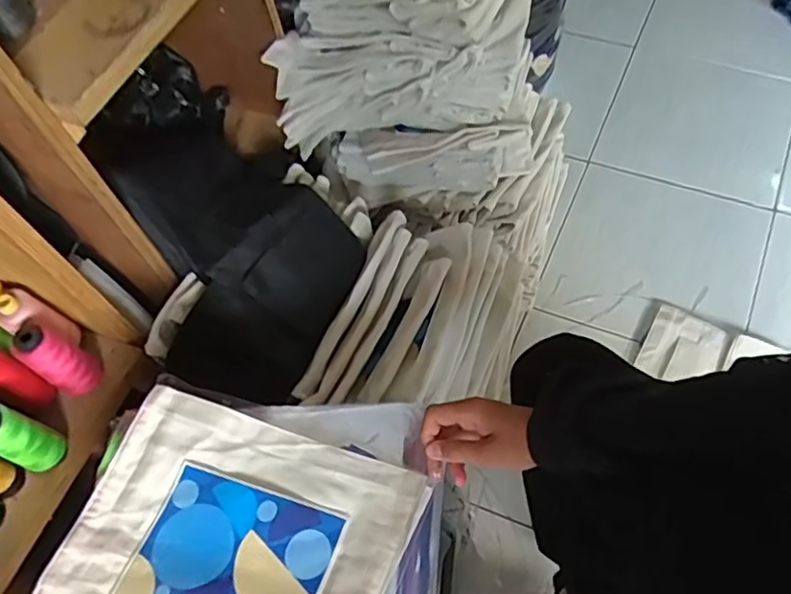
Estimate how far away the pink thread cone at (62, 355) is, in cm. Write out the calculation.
Endpoints: (13, 337), (98, 385)
Actual span ≈ 11.7 cm
Span in the image = √((98 - 13)² + (385 - 337)²) = 98 px
Focal length ≈ 630 px
Distance = focal length · actual span / span in the image = 630 · 11.7 / 98 = 75.2 cm
